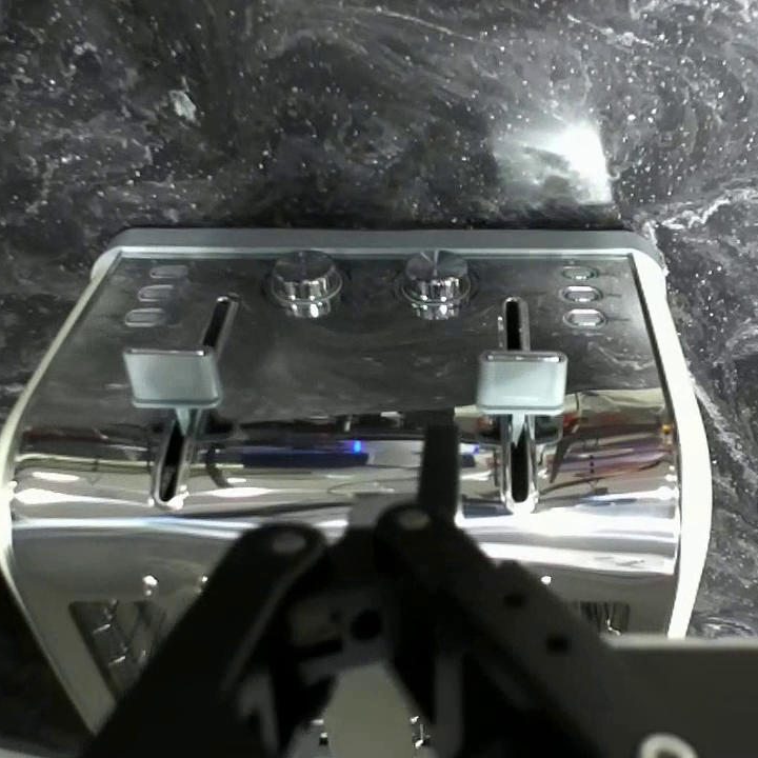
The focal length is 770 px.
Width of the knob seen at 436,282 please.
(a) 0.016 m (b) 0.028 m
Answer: b
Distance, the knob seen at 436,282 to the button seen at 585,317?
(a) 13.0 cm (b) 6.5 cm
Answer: b
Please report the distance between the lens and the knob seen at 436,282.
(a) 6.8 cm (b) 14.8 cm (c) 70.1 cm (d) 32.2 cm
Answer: d
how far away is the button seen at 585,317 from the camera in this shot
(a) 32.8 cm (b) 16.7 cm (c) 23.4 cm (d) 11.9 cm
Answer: a
